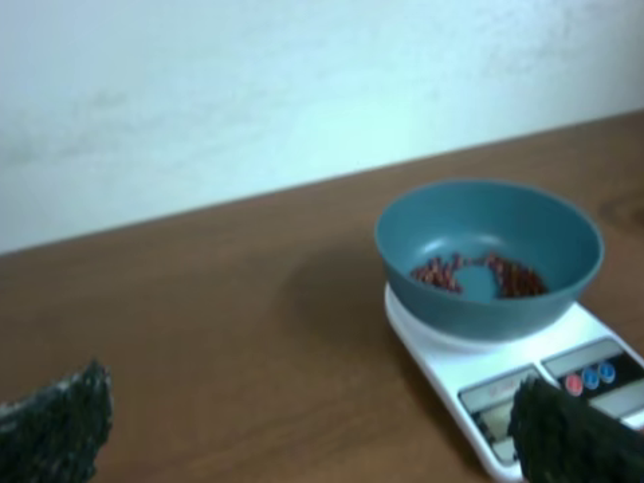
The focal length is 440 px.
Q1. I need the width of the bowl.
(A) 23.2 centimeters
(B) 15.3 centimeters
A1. B

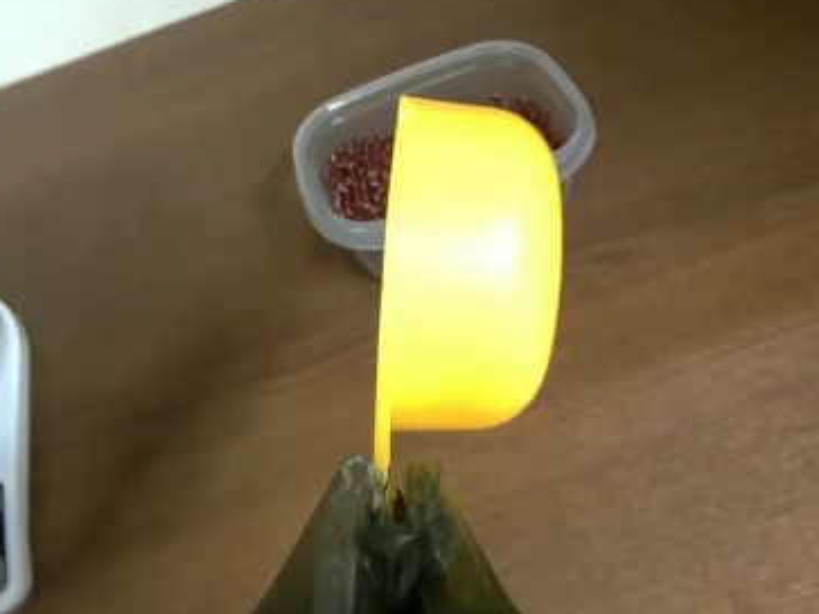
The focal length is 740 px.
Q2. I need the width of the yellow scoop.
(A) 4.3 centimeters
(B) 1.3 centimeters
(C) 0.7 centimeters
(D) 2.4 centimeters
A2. D

